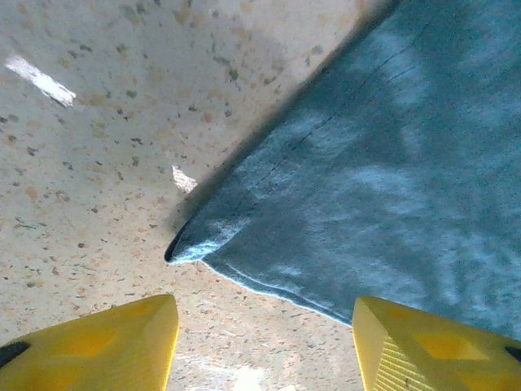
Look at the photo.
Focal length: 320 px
fingertip distance (the t-shirt at column 366, row 187) (centimeters): 6.4
